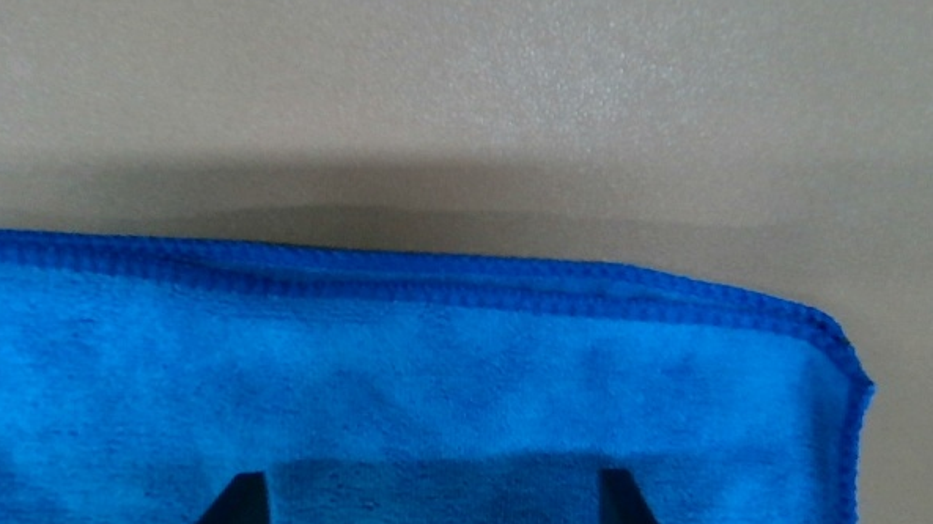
How far are the tips of the gripper jaws from the towel @ (409, 389)?
A. 1.7 cm
B. 3.4 cm
B
